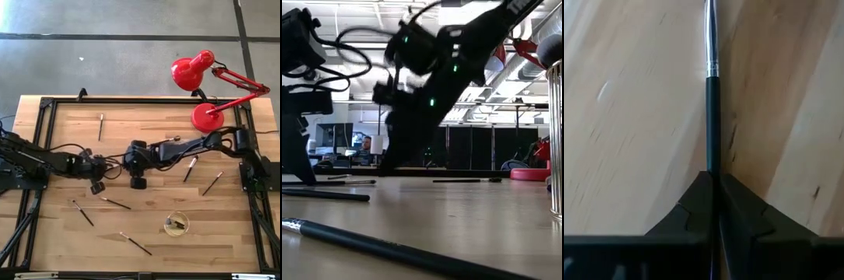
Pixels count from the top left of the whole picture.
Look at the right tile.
How far away from the viewer does the thin makeup brush at pixel (x=713, y=109) sit? Roughly is fine. Tell me briefly.
It's about 0.10m away.
Report the depth value at the spot at (x=573, y=130). Roughly is fine. Tell me briefly.
Roughly 0.11m.
the depth at the spot at (x=762, y=15)? Roughly is fine. Tell me briefly.
The spot at (x=762, y=15) sits about 0.11m away.
Find the depth of the spot at (x=739, y=114). Roughly is fine. Tell me briefly.
Roughly 0.11m.
